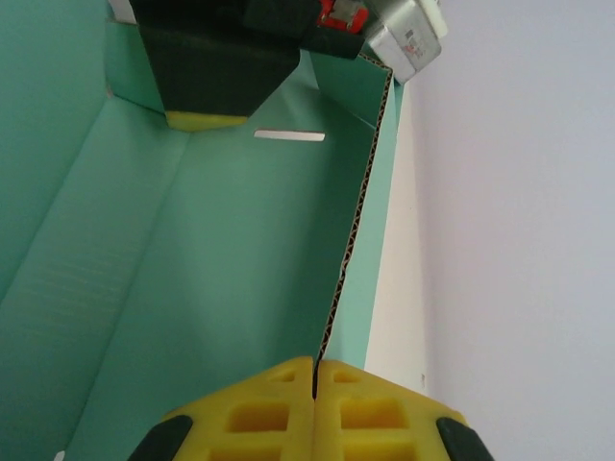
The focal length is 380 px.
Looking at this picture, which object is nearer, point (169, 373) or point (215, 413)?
point (215, 413)

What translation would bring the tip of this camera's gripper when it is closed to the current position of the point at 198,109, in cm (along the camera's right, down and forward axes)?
(-4.6, -8.5, 5.8)

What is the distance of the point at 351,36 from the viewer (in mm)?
120

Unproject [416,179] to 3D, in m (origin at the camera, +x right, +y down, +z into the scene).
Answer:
(0.172, -0.082, 0.601)

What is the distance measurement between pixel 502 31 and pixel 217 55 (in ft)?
1.91

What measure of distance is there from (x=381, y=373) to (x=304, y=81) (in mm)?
357

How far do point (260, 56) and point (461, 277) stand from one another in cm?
56.8

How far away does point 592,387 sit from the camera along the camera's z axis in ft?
1.72

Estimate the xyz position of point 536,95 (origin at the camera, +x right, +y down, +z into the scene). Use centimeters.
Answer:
(32.9, -19.5, 53.7)

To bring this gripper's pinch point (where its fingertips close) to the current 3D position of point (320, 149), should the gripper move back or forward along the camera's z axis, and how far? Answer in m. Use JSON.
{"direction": "forward", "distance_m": 0.070}

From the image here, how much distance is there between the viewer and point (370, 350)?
0.40 metres

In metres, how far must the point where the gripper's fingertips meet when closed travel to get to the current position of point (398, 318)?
0.41

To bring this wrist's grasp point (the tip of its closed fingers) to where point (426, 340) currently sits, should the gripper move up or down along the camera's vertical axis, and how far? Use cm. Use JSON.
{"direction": "down", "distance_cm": 14.1}

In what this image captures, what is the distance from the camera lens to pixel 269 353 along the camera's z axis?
5.23 inches

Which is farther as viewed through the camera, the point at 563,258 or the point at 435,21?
the point at 563,258

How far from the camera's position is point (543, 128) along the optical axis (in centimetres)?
53.5

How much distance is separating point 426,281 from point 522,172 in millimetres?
220

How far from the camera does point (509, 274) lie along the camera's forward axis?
0.57m

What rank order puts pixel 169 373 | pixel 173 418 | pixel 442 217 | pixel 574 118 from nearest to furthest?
pixel 173 418, pixel 169 373, pixel 574 118, pixel 442 217

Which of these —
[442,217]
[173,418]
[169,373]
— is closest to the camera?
[173,418]

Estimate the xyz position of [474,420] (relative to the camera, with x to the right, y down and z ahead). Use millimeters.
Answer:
(275, 317, 620)

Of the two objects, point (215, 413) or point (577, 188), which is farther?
point (577, 188)

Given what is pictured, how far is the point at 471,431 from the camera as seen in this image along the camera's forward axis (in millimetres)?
60

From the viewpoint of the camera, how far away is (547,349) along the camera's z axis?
1.812 ft

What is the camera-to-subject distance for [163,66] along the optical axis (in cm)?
13.0

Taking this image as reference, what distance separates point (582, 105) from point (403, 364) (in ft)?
1.41

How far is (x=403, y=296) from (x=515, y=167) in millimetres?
264
